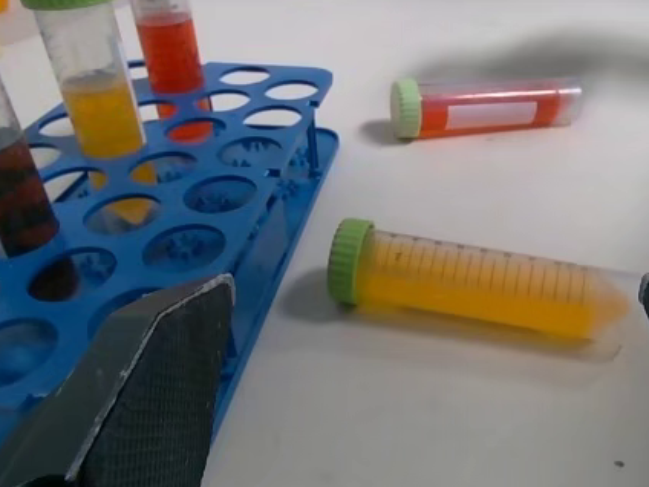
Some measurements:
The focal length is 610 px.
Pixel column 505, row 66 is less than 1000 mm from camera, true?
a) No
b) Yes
b) Yes

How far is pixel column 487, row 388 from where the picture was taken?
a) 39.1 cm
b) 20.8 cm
b) 20.8 cm

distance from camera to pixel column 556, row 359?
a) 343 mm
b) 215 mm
b) 215 mm

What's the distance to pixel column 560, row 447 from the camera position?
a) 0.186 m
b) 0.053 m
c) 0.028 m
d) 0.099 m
a) 0.186 m

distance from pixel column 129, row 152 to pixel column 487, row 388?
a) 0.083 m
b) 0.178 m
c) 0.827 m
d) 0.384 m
b) 0.178 m

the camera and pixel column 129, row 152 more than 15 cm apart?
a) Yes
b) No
a) Yes

